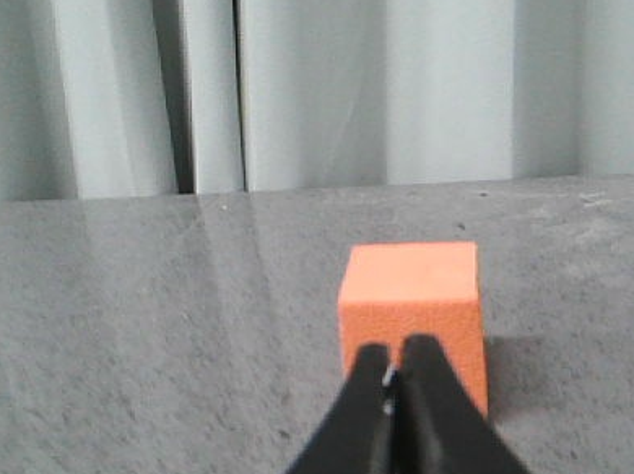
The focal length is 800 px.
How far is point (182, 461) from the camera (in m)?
0.330
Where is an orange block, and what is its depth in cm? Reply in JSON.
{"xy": [402, 289], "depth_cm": 33.2}
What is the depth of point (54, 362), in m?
0.417
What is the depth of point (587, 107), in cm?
67.5
